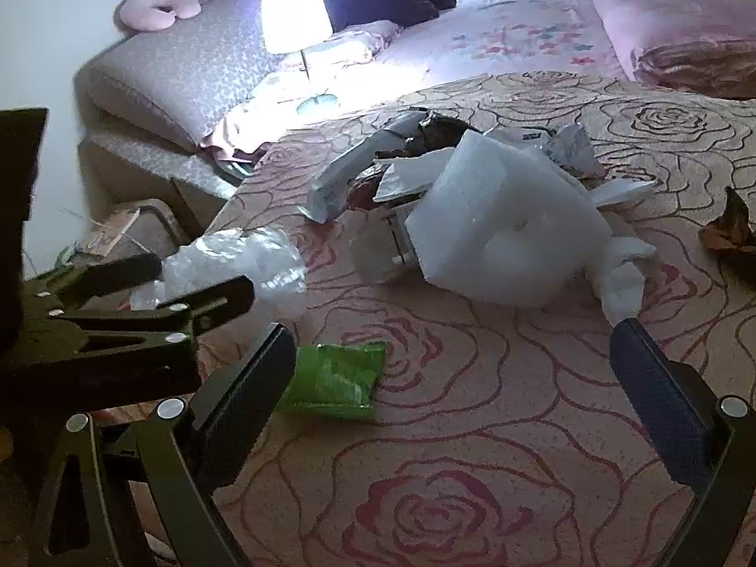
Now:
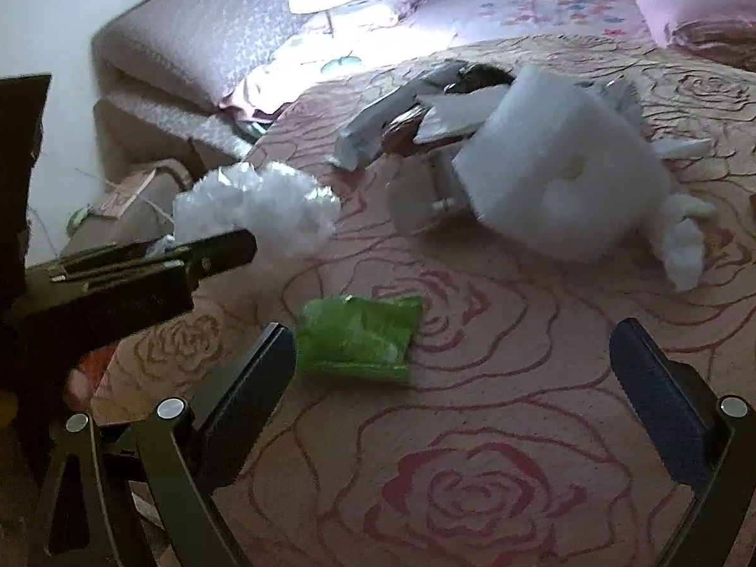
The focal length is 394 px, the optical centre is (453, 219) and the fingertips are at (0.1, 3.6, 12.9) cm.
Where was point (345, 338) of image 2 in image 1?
[317, 382]
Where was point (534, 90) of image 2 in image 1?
[475, 154]
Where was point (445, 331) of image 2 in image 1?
[406, 373]
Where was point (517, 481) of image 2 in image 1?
[471, 504]
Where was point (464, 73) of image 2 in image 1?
[423, 126]
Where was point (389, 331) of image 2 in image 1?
[356, 374]
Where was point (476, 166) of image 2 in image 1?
[424, 228]
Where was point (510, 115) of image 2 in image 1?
[453, 180]
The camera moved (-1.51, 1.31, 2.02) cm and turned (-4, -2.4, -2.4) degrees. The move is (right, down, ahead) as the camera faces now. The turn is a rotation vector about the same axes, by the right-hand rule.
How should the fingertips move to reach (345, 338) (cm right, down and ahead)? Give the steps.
In image 1: (317, 382)
Lens distortion: too large to triangulate
Depth by eye ≈ 15.3 cm
Right of the camera ≈ -4.5 cm
Down from the camera ≈ 4.9 cm
From the fingertips = (right, down, depth) - fingertips = (-4.5, 4.9, 15.3) - (0.1, 3.6, 12.9) = (-4.6, 1.3, 2.4) cm
Would closing now pinch that exact spot? no
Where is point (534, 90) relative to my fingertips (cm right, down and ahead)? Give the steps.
In image 1: (475, 154)
Lens distortion: too large to triangulate
Depth by eye ≈ 14.3 cm
Right of the camera ≈ 3.1 cm
Down from the camera ≈ -4.9 cm
From the fingertips = (right, down, depth) - fingertips = (3.1, -4.9, 14.3) - (0.1, 3.6, 12.9) = (3.0, -8.5, 1.4) cm
Would closing now pinch that exact spot? no
